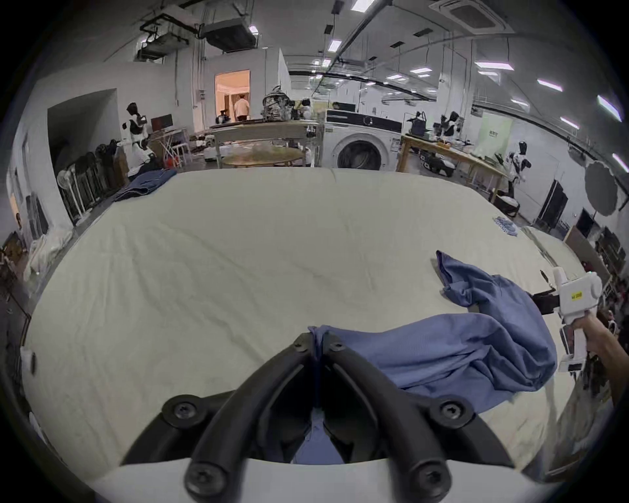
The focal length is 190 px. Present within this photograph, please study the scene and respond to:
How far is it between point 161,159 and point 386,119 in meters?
3.44

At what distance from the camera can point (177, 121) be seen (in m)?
3.08

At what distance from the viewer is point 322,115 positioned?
43.08 inches

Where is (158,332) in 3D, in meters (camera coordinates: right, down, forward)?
(-0.232, 0.119, 0.195)

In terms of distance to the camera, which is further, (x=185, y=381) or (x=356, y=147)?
(x=356, y=147)

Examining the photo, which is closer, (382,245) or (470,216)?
(382,245)

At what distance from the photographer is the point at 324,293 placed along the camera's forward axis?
0.28 metres

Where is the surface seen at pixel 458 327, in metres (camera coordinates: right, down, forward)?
(0.209, 0.111, 0.204)

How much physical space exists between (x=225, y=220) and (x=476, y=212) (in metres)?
0.94

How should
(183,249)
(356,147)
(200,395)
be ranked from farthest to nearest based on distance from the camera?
(356,147), (183,249), (200,395)

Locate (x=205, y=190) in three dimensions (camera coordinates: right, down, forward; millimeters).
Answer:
(-373, -212, 546)

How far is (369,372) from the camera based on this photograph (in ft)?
0.23

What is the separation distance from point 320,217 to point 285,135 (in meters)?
1.14

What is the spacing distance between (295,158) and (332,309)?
56.62 inches

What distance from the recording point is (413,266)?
0.34 meters

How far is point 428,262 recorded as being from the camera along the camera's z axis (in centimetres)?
35.1

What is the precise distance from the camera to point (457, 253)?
0.38m

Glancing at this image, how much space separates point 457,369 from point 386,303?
5.89 inches

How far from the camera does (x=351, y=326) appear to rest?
0.24 metres

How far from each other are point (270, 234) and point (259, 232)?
0.99 inches

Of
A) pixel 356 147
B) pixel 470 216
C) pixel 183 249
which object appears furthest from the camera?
pixel 356 147

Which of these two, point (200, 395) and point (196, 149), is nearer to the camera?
point (200, 395)

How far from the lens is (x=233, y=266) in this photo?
0.31 meters
